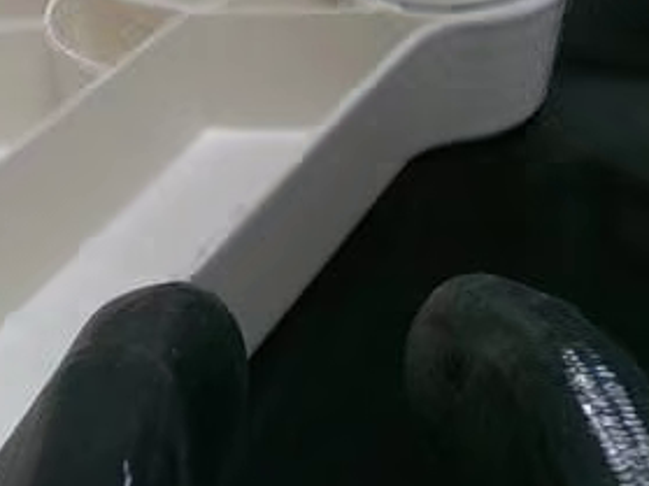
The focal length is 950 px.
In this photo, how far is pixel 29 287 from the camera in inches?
6.93

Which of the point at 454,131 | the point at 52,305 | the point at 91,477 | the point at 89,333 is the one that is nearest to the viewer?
the point at 91,477

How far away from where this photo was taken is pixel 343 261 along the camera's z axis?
0.19m

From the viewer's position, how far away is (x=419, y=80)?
0.690ft

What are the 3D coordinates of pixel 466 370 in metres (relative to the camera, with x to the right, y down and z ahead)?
(0.012, 0.011, 0.084)

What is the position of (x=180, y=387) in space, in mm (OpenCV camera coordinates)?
(-12, 12, 77)

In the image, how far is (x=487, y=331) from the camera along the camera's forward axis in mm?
83

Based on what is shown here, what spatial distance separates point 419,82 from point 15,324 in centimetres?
10.1

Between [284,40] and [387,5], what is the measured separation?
0.02m

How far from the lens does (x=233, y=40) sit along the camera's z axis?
0.22 metres

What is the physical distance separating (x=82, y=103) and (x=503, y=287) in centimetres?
12.0

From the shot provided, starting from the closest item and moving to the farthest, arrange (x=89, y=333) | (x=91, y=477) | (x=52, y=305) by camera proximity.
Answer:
(x=91, y=477) < (x=89, y=333) < (x=52, y=305)

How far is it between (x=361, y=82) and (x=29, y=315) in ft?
0.27

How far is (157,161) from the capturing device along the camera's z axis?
20.8cm

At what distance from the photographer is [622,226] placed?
0.20 metres

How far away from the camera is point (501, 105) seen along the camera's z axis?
0.23 meters

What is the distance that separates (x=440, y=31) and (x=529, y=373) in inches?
5.73

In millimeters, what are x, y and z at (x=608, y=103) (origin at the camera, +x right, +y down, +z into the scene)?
(69, -34, 237)

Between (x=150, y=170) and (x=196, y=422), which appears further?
(x=150, y=170)

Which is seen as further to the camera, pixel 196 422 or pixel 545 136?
pixel 545 136

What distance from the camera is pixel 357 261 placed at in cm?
19.5

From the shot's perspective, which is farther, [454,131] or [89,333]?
[454,131]
